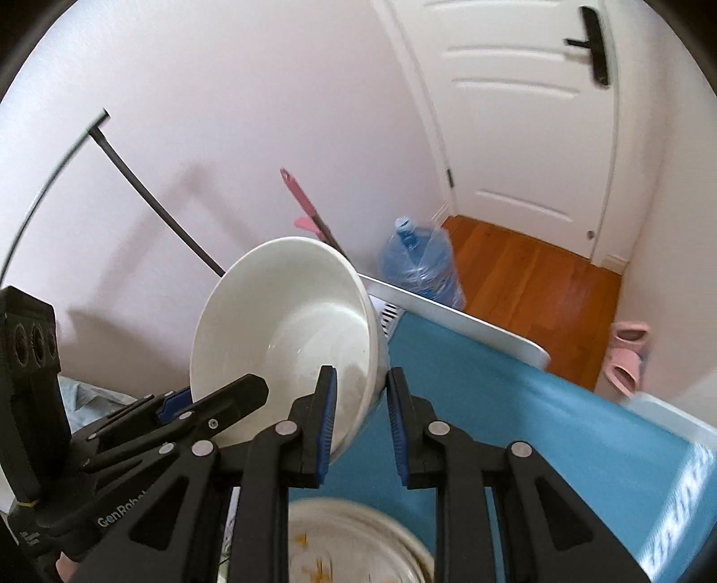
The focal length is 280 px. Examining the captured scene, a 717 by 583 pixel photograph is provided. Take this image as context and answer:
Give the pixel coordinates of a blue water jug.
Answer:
(421, 269)

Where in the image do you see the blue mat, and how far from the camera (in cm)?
(516,417), 19.6 cm

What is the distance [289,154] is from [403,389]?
773mm

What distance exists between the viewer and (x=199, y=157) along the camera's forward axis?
1.699ft

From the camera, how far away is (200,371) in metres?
0.142

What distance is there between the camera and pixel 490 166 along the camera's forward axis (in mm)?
962

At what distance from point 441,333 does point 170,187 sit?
661 mm

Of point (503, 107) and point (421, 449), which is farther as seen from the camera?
point (503, 107)

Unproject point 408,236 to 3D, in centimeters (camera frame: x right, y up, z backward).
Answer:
(15.0, 20.4, -81.2)

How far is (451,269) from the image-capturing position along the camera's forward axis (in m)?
0.907

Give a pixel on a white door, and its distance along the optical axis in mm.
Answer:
(529,112), 634 mm

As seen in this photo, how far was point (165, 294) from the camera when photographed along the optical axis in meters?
0.596

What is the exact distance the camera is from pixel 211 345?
149 millimetres

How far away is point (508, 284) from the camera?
1043 millimetres

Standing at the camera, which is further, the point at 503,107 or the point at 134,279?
the point at 503,107

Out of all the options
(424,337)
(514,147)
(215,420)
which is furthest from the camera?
(514,147)

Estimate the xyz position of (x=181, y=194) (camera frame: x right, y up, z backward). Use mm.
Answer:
(-436, 265, -530)

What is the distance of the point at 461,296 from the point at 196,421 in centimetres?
105.5

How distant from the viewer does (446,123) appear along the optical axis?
36.18 inches

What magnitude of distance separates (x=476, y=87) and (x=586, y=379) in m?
1.112
